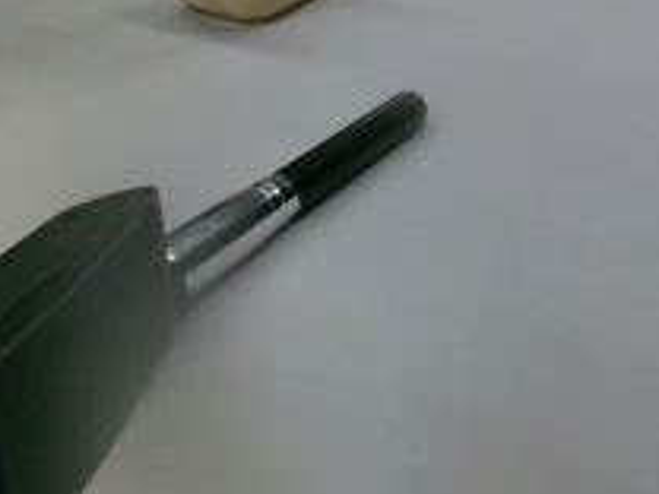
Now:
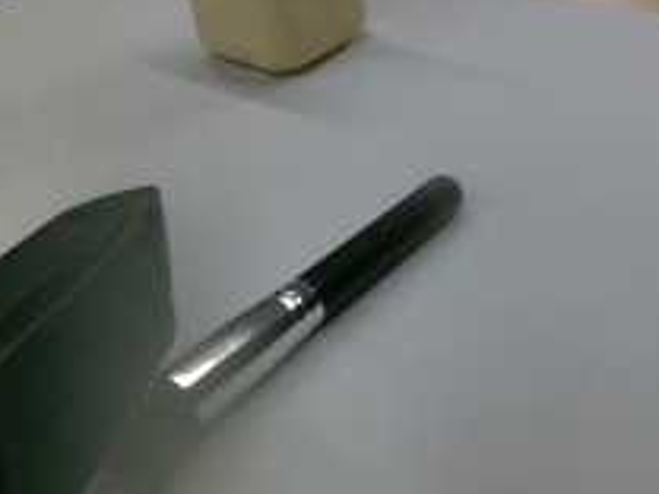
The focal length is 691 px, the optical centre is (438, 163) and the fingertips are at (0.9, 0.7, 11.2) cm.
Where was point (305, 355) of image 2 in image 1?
[283, 241]
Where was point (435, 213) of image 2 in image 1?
[402, 124]
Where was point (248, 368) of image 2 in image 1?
[232, 246]
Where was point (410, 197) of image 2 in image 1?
[378, 108]
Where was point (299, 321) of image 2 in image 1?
[276, 209]
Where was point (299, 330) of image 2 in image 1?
[277, 218]
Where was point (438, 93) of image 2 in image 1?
[404, 33]
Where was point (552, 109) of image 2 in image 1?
[513, 43]
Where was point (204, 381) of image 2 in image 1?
[190, 256]
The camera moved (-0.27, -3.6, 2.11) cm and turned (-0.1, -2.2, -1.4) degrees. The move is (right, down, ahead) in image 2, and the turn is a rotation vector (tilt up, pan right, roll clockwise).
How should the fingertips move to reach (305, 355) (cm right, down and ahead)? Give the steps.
In image 1: (283, 241)
Lens distortion: small
Without the rotation = (283, 241) rotated by (0.1, 2.2, 1.4) degrees = (309, 236)
Parallax in y = 236 - 355 = -119 px
Pixels from centre = 236 - 163 = 73 px
Depth = (focal length × move down - pixels from centre × move ahead) / parallax = (691 × (-3.6) - 73 × 2.11) / (-119) = (-2487.6 - 154.03) / (-119) = -2641.63 / (-119) = 22.2 cm
Right of the camera = (x - centre x) × depth / focal length = (305 - 438) × 22.2 / 691 = -4.3 cm
Down from the camera = (y - centre y) × depth / focal length = (355 - 163) × 22.2 / 691 = 6.2 cm
Offset = (right, down, depth) - fingertips = (-4.3, 6.2, 22.2) - (0.9, 0.7, 11.2) = (-5.2, 5.5, 11.0) cm
If I closed now, would that point be between the fingertips? no
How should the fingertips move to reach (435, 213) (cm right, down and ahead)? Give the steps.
In image 1: (402, 124)
Lens distortion: small
Without the rotation = (402, 124) rotated by (0.1, 2.2, 1.4) degrees = (430, 122)
Parallax in y = 122 - 213 = -91 px
Pixels from centre = 122 - 163 = -41 px
Depth = (focal length × move down - pixels from centre × move ahead) / parallax = (691 × (-3.6) - (-41) × 2.11) / (-91) = (-2487.6 - (-86.51)) / (-91) = -2401.09 / (-91) = 26.4 cm
Right of the camera = (x - centre x) × depth / focal length = (435 - 438) × 26.4 / 691 = -0.1 cm
Down from the camera = (y - centre y) × depth / focal length = (213 - 163) × 26.4 / 691 = 1.9 cm
Offset = (right, down, depth) - fingertips = (-0.1, 1.9, 26.4) - (0.9, 0.7, 11.2) = (-1.0, 1.2, 15.2) cm
If I closed now, would that point be between the fingertips? no
